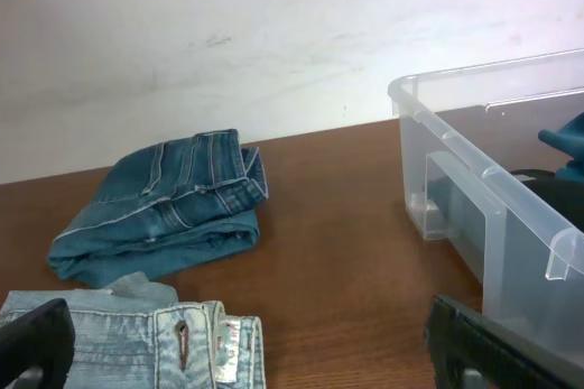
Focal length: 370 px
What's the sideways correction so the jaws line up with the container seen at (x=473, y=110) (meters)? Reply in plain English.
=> The horizontal offset in the image from the tool tip to the container seen at (x=473, y=110) is 0.222 meters right.
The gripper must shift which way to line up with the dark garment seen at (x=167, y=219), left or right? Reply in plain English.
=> For alignment with the dark garment seen at (x=167, y=219), the direction of travel is left.
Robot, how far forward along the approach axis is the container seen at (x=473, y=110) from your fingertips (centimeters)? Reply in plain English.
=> The axial distance from the jaws to the container seen at (x=473, y=110) is 29.0 centimeters.
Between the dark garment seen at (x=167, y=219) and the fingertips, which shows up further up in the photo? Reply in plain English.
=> In the photo, the dark garment seen at (x=167, y=219) appears further up.
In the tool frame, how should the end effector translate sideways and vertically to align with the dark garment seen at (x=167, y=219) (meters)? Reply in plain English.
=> The alignment correction needed for the dark garment seen at (x=167, y=219) in the tool frame is 0.087 meters left and 0.121 meters down.
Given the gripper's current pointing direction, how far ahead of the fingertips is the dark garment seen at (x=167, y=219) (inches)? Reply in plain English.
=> Projected onto the approach axis, the distance from the fingertips to the dark garment seen at (x=167, y=219) comes to 9.9 inches.
